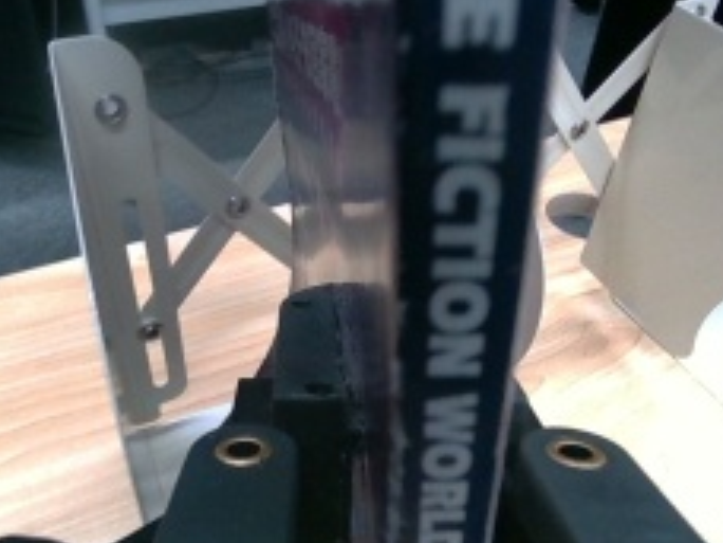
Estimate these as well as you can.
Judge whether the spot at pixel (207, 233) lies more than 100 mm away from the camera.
yes

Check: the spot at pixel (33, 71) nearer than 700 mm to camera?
no

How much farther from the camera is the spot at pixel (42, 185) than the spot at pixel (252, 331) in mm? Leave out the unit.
1166

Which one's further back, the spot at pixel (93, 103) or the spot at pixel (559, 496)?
spot at pixel (93, 103)

